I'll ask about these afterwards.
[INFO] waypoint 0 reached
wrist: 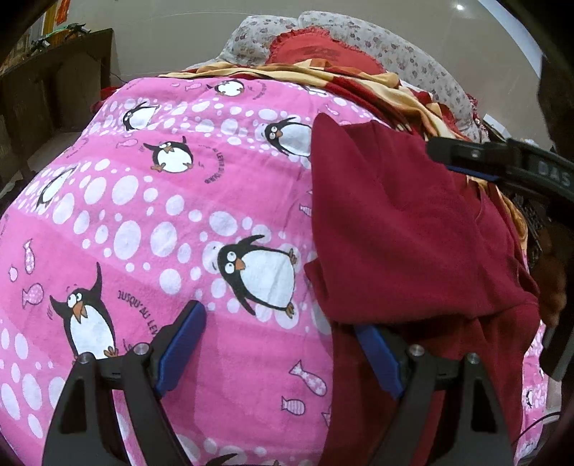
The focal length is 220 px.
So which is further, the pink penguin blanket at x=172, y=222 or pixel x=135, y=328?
The pink penguin blanket at x=172, y=222 sits farther back.
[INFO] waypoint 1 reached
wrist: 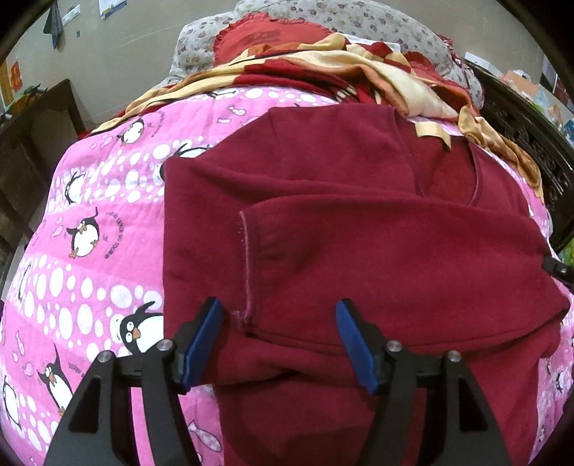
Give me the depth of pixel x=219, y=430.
Around 9.2 cm.
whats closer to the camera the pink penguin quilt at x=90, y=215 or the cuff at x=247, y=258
the cuff
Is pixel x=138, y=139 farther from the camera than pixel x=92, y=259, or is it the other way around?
Pixel x=138, y=139 is the more distant one.
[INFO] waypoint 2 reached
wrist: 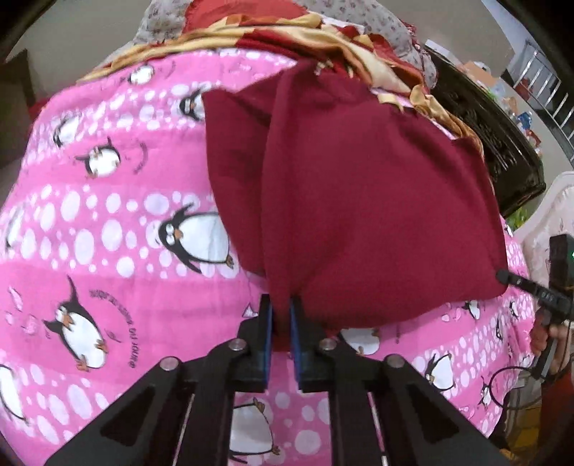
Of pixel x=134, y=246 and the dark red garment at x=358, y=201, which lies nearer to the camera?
Should be pixel x=134, y=246.
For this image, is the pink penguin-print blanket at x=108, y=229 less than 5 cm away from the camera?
No
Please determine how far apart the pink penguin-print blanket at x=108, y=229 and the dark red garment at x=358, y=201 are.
The distance is about 18.1 cm.
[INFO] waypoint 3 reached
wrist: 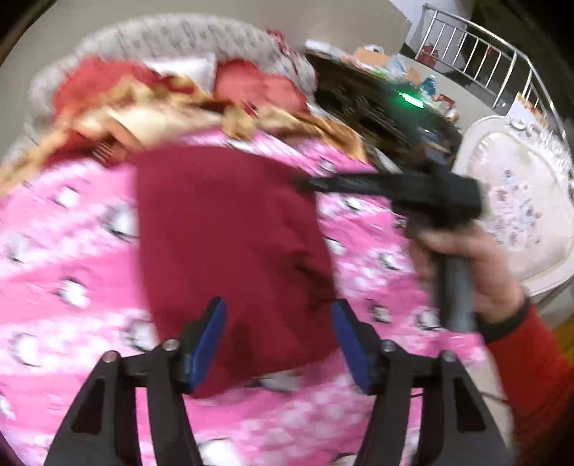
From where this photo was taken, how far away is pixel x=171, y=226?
I'd say 21.6 cm.
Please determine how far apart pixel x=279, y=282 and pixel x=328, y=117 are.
They're about 98.1 cm apart.
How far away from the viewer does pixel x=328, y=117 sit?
Somewhere near 91.6 cm.
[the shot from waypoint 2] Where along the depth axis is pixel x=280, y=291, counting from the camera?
The depth is 11.2 cm.
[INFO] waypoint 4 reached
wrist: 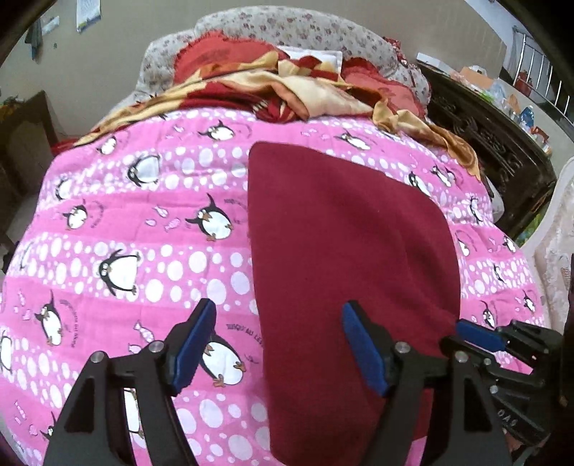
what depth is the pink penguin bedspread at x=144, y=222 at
Roughly 21.7 cm from the viewpoint.
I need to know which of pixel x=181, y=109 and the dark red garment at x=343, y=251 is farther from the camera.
Pixel x=181, y=109 is the farther one.
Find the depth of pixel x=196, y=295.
18.6 cm or so.
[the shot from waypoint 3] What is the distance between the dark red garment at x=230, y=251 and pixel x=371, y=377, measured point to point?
That's roughly 18.9 cm.
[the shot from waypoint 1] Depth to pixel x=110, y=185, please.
I'd say 17.1 cm.
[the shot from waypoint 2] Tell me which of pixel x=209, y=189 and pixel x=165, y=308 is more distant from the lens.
It would be pixel x=209, y=189.
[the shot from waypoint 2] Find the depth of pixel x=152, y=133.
It's 16.0 cm away.
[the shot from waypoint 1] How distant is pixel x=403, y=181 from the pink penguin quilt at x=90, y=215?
That's roughly 27.4 cm.
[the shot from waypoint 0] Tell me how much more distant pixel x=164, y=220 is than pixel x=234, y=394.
Looks like 3.3 cm.
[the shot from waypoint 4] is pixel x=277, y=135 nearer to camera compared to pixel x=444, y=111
Yes
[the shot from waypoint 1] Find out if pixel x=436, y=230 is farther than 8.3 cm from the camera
Yes
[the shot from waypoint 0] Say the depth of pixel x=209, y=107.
Depth: 19.1 cm.
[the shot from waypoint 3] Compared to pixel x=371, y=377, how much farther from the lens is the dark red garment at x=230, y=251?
About 16.5 cm further away.
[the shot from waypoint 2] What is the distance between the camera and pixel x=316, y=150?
Looks like 15.1 cm.
